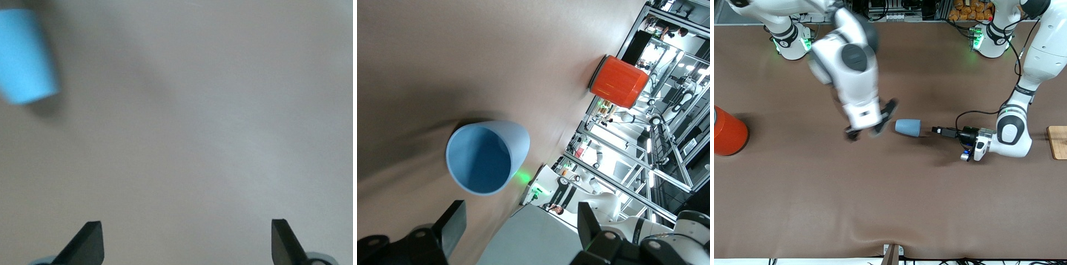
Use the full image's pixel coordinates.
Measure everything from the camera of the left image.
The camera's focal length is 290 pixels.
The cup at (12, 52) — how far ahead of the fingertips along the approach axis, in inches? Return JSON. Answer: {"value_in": 7.9}
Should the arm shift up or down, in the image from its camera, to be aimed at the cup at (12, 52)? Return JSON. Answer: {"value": "up"}
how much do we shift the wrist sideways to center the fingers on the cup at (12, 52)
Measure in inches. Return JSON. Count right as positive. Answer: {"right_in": -8.8}
